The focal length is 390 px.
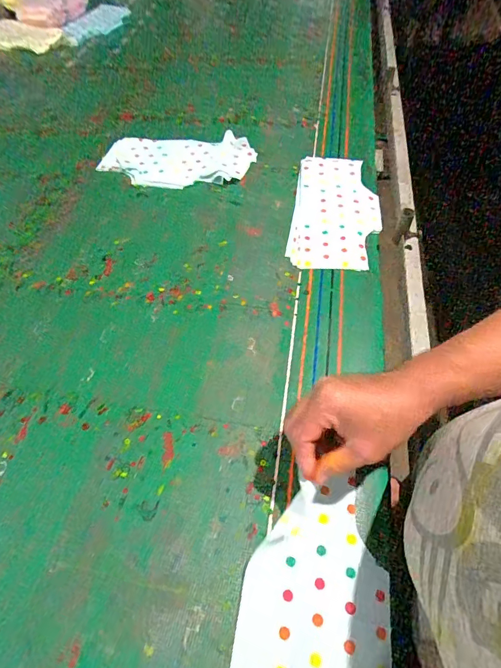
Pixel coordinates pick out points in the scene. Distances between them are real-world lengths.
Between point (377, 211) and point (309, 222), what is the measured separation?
12.6 centimetres

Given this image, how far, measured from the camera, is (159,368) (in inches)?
20.56

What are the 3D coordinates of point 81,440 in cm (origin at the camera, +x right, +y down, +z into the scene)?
(-19.9, 12.5, 46.2)

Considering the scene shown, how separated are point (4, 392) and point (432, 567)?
0.52m

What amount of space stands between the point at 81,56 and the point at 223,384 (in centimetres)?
137.0

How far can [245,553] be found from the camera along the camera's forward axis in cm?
38.6

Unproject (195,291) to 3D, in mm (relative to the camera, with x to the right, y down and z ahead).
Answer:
(-83, -64, 593)

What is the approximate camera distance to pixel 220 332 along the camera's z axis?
1.801 ft

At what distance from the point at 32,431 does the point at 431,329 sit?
3.467ft

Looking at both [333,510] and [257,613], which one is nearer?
[257,613]

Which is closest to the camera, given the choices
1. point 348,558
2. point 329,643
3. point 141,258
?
point 329,643

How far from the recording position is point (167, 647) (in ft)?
1.14

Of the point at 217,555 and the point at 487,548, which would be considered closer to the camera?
the point at 487,548

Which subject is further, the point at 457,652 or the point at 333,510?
the point at 333,510

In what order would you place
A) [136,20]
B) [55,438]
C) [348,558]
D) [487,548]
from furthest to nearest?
1. [136,20]
2. [55,438]
3. [348,558]
4. [487,548]

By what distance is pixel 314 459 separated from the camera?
14.61 inches

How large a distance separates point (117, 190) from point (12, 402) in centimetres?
45.7

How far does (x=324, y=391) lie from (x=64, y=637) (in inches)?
12.84

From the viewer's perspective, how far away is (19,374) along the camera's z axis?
532 mm

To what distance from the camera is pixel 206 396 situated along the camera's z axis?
49.2cm

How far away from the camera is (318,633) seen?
13.62 inches

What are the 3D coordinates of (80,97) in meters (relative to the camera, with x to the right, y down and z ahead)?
(-0.554, -0.768, 1.274)

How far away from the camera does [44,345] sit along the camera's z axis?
0.56m
